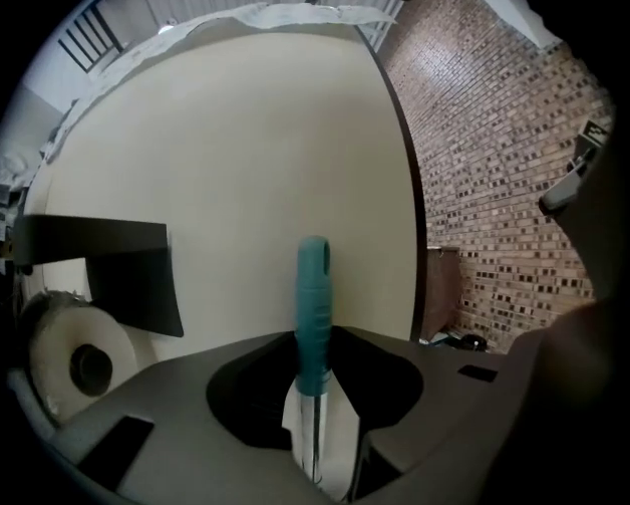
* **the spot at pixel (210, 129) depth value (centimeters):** 9
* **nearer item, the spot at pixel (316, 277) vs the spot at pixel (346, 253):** spot at pixel (316, 277)
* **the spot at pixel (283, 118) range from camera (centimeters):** 10
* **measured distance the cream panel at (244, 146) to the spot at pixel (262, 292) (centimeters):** 11
